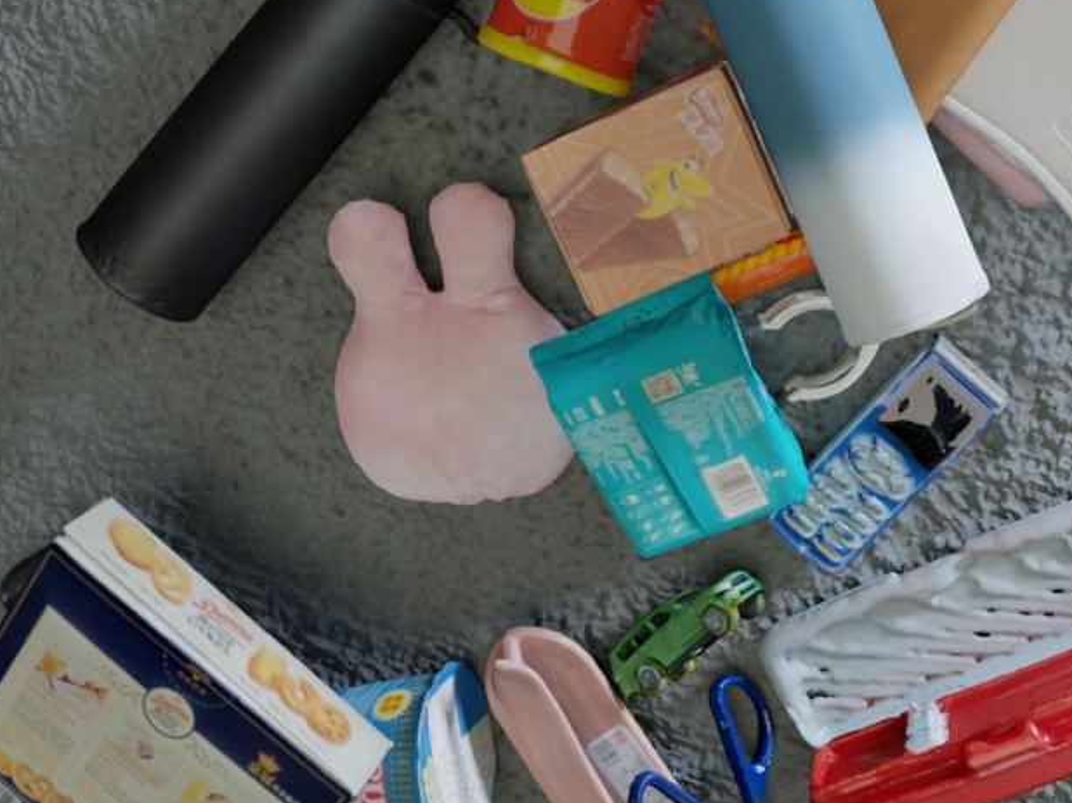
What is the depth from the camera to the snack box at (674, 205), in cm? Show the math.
Edges: (552, 235), (761, 147)
Physical size across the view: about 10.1 cm
Apparent size = sqrt((761 - 552)^2 + (235 - 147)^2) = 227 px
Focal length: about 1590 px
Depth = focal length * physical size / apparent size = 1590 * 10.1 / 227 = 70.7 cm
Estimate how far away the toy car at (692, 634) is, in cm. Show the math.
Edges: (616, 689), (750, 573)
Physical size across the view: about 8.9 cm
Apparent size = sqrt((750 - 616)^2 + (689 - 573)^2) = 177 px
Depth = focal length * physical size / apparent size = 1590 * 8.9 / 177 = 79.9 cm
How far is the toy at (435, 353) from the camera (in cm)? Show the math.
Edges: (460, 181), (458, 506)
Physical size across the view: about 15.5 cm
Apparent size = sqrt((460 - 458)^2 + (506 - 181)^2) = 325 px
Depth = focal length * physical size / apparent size = 1590 * 15.5 / 325 = 75.8 cm
